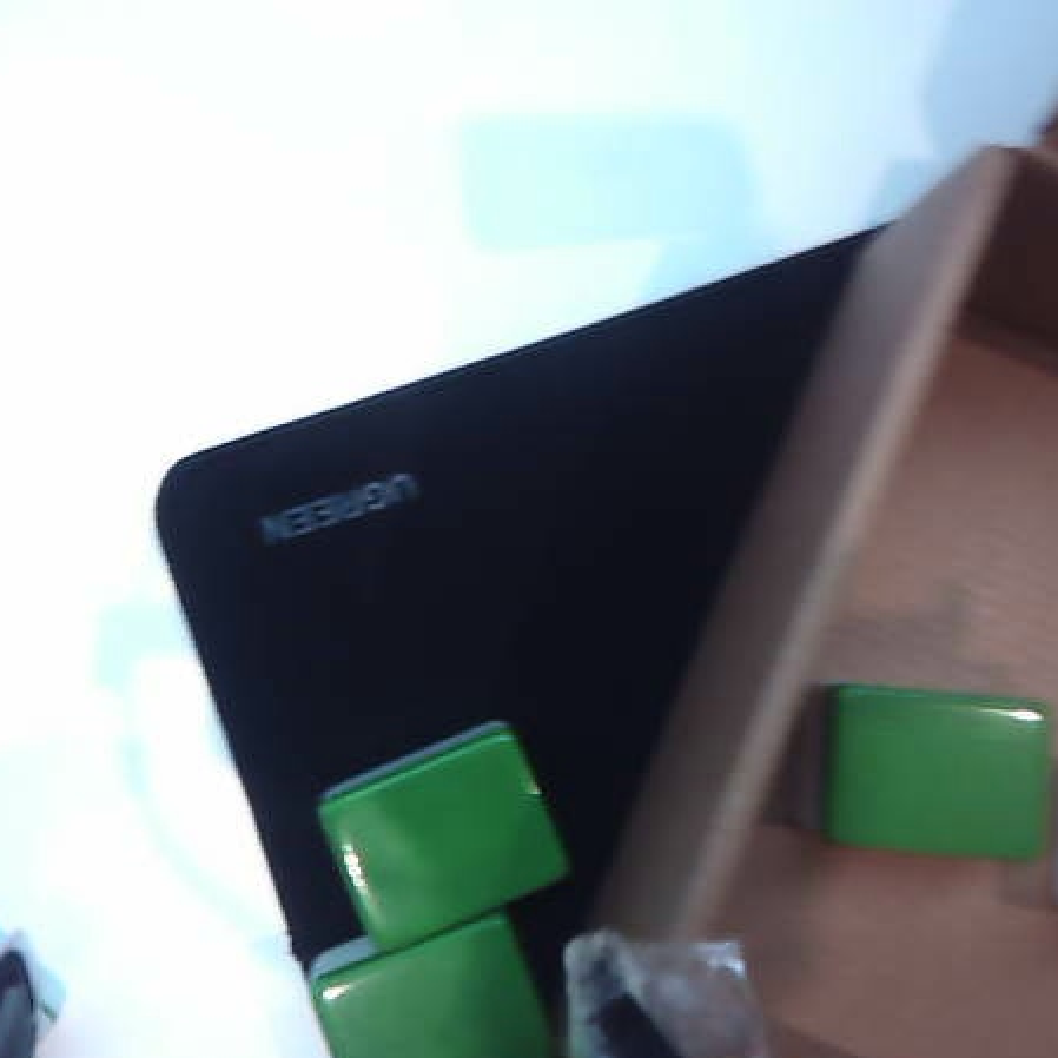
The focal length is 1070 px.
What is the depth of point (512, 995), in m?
0.21
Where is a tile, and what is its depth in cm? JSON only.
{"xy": [441, 835], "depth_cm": 21.7}
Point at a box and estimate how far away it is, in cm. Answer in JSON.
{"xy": [943, 536], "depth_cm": 23.8}
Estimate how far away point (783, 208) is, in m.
0.25
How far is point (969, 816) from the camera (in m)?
0.21
